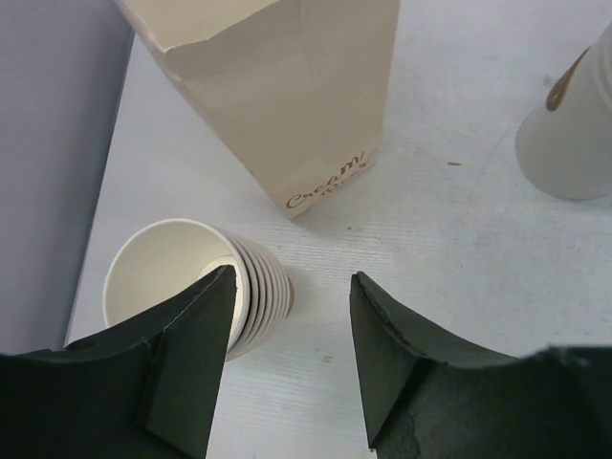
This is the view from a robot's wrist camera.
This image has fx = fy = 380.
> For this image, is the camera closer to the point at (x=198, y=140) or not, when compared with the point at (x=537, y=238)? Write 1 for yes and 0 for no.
0
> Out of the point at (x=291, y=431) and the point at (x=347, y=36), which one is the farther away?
the point at (x=291, y=431)
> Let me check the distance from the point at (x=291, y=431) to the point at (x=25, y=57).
roughly 454 mm
